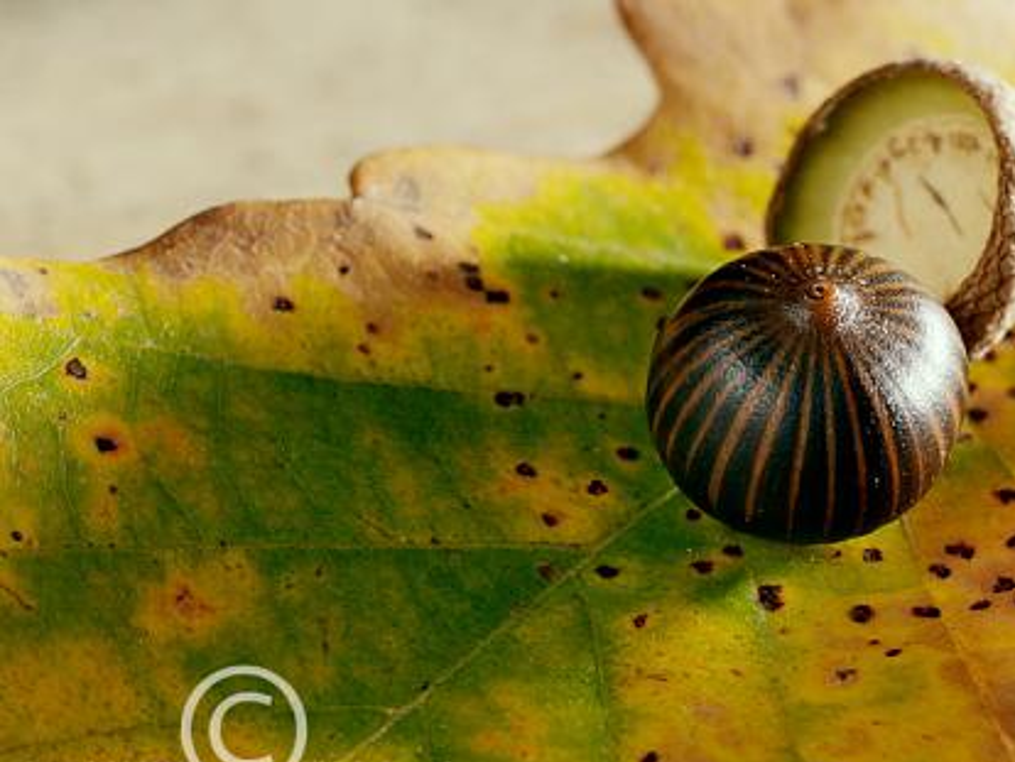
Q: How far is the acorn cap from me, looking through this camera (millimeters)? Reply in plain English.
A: In this image, the depth of the acorn cap is roughly 158 millimeters.
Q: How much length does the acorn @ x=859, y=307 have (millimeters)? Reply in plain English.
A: In the real world, the longest dimension of the acorn @ x=859, y=307 is about 23 millimeters.
